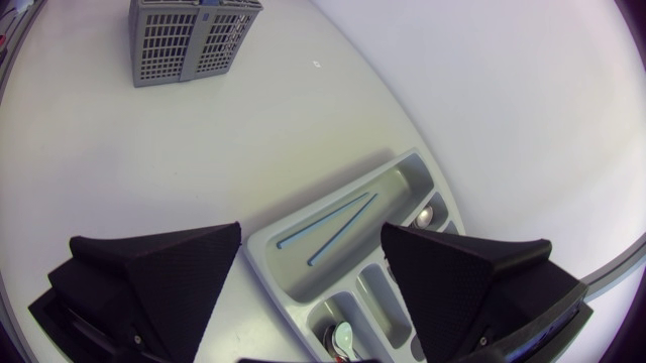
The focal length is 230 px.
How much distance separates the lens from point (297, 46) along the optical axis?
0.45 meters

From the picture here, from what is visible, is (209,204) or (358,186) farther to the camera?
(358,186)

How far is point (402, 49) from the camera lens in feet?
1.88

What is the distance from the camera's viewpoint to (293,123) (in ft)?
1.09

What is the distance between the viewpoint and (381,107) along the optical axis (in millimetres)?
528

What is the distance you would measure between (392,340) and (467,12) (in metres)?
0.74

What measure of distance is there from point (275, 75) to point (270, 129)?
0.12 meters

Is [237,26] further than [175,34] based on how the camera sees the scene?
Yes

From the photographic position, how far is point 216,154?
240 mm

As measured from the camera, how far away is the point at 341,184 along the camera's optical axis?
330 millimetres

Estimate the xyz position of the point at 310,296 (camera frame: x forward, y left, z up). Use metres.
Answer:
(0.198, 0.003, -0.123)

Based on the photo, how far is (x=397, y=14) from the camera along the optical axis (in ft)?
1.77

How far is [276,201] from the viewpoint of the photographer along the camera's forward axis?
0.26m

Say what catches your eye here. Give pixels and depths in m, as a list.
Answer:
- white desk [152, 162]: 0.192 m
- grey tray [306, 212]: 0.224 m
- grey basket [187, 41]: 0.198 m

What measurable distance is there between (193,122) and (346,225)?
0.23 metres

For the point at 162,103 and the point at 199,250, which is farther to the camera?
the point at 162,103

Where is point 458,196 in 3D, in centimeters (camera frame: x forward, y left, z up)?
(59.1, -43.7, -7.9)

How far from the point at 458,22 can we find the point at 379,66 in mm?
291
